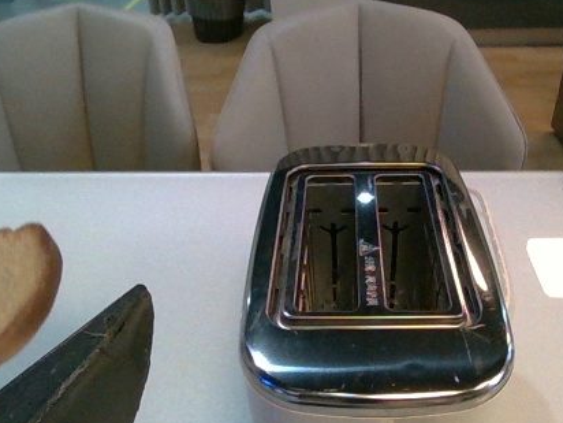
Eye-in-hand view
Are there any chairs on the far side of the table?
Yes, there are padded chairs behind the table.
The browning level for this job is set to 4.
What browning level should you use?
Level 4.
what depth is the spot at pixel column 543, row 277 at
About 582 millimetres
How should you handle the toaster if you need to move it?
Make sure it is unplugged and cool, then hold it firmly by its sides and keep your gripper out of the slots.
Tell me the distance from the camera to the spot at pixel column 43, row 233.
About 303 millimetres
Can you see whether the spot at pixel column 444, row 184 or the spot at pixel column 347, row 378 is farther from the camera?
The spot at pixel column 444, row 184
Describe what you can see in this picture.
A shiny two-slot toaster stands on a white table with padded grey-beige chairs behind it, while a piece of what looks like bread and a dark gripper finger show at the left.
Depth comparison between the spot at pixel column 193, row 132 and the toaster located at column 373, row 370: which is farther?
The spot at pixel column 193, row 132
